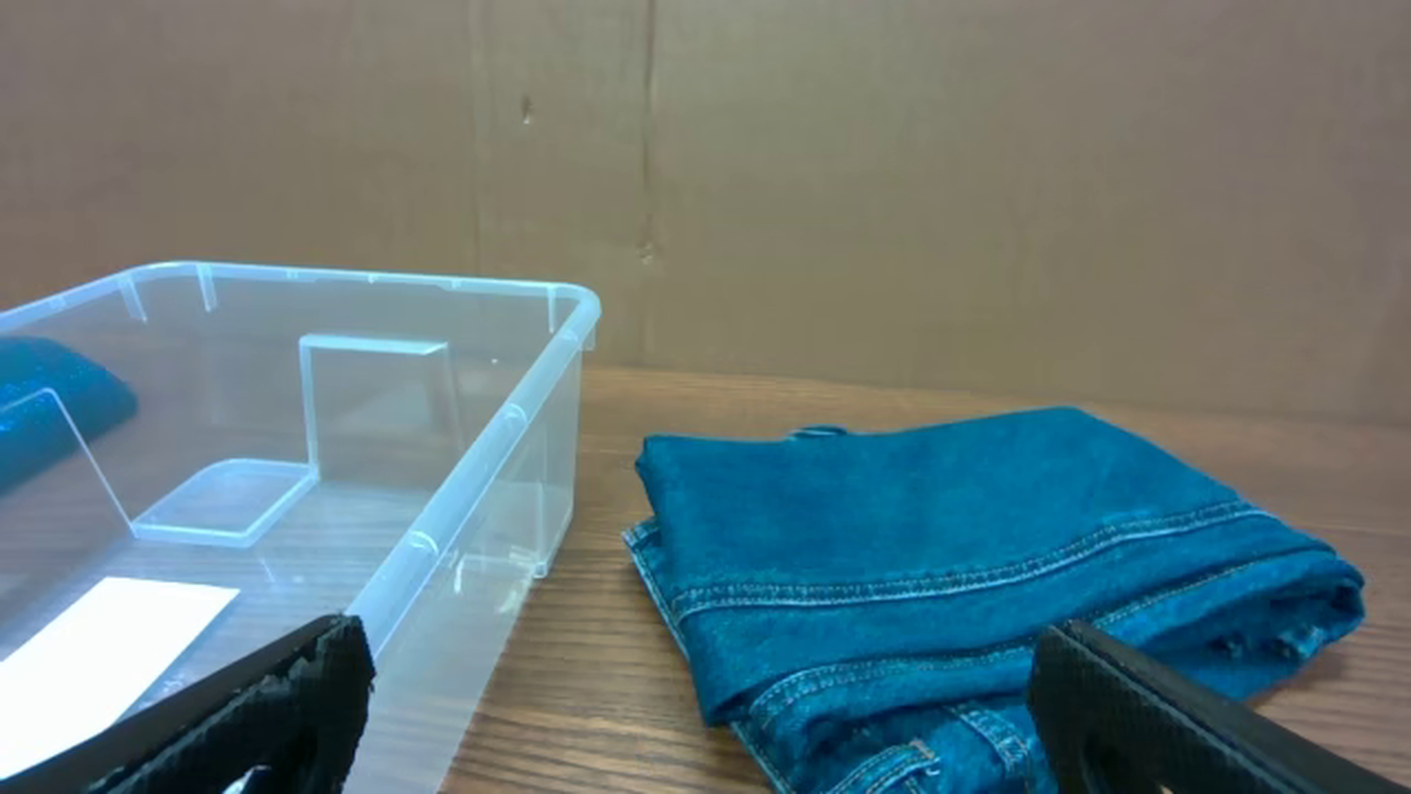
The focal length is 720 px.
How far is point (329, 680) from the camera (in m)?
0.085
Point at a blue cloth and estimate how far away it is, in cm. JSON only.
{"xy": [865, 563], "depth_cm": 32.3}
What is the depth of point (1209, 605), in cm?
30.0
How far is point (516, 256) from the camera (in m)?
0.624
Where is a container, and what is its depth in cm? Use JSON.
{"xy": [331, 475], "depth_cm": 45.2}
